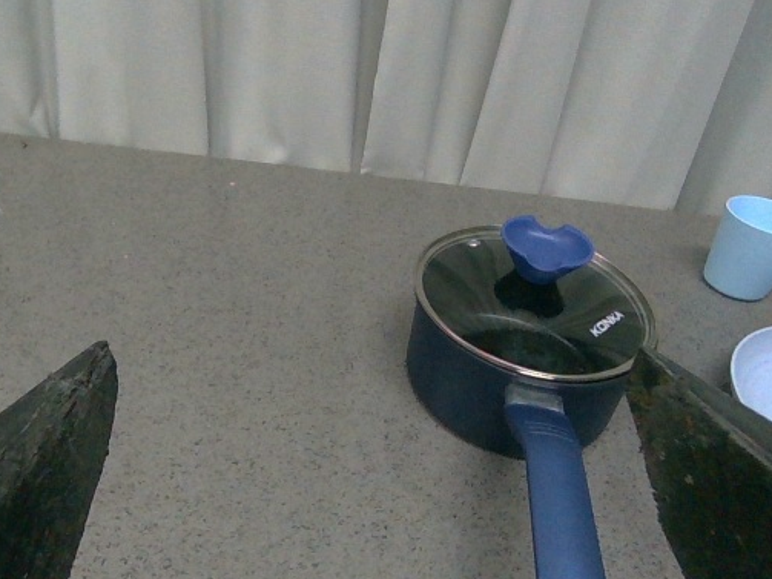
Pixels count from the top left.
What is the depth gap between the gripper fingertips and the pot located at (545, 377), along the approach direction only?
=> 20.2 cm
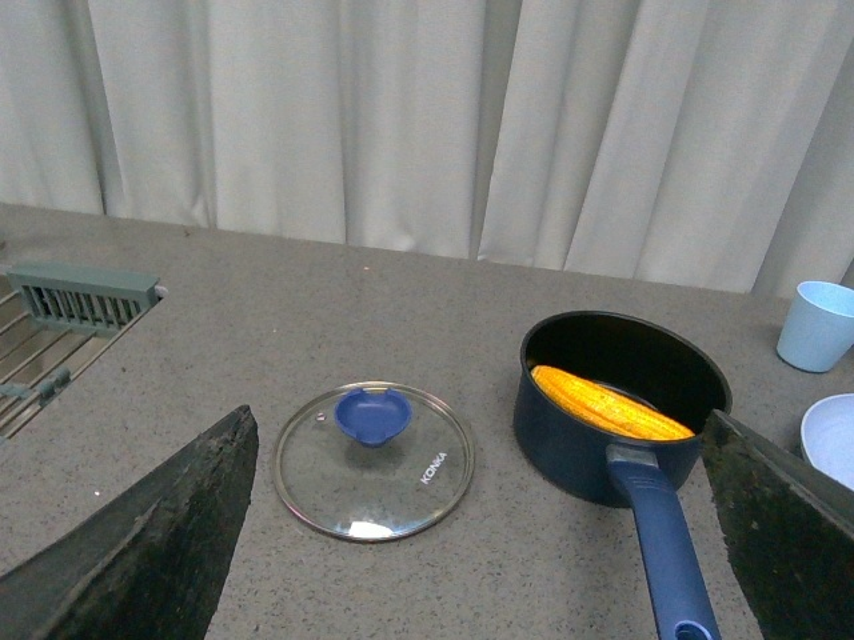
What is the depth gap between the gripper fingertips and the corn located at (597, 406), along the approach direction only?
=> 25.8 cm
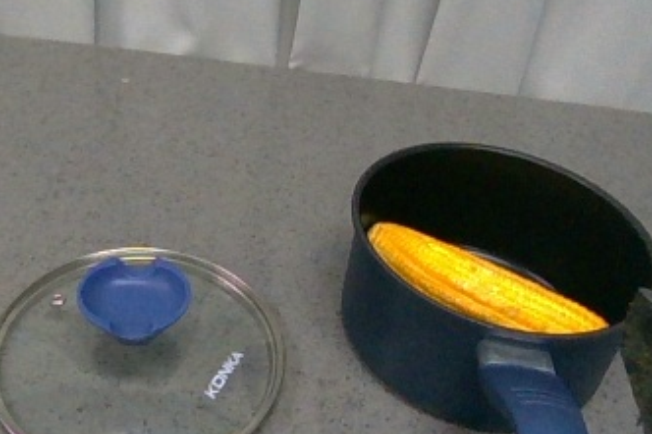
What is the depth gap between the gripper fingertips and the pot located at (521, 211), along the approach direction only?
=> 34.8 cm
